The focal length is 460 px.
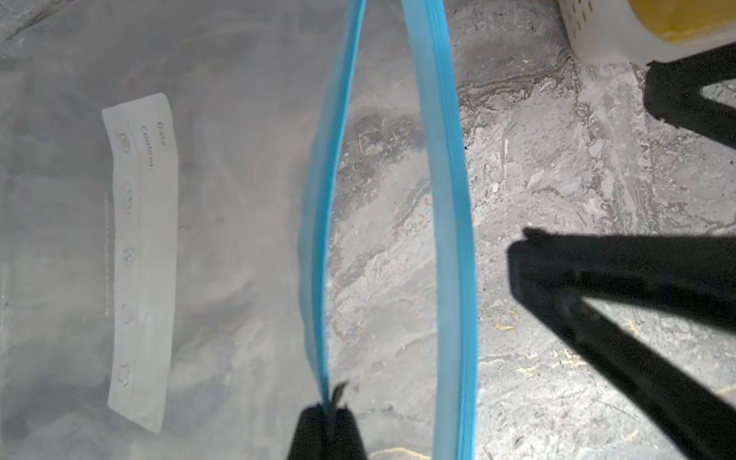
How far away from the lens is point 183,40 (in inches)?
11.79

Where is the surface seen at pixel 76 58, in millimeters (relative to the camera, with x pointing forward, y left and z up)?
(297, 206, 113)

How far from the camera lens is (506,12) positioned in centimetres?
30.6

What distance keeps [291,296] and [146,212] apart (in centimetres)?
11.1

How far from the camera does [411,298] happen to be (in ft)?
0.99

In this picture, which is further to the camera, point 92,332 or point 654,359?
point 92,332

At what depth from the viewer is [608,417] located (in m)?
0.31

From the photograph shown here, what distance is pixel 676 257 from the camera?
8.2cm

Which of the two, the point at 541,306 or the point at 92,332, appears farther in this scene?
the point at 92,332

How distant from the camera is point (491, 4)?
30.6 cm

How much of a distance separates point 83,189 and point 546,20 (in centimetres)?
33.3

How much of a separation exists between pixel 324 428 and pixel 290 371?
8.69 inches

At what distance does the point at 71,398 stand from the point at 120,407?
0.03 meters

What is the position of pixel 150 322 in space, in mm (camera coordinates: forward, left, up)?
(298, 144, -55)

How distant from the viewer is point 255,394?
0.985 feet

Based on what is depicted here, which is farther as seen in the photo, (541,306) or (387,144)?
(387,144)

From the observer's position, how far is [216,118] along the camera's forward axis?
0.30m

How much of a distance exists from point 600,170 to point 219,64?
26.2cm

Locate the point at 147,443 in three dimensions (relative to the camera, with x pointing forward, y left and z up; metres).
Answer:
(0.298, 0.142, -0.126)

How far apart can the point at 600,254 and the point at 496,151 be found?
8.77 inches

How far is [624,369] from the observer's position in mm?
100
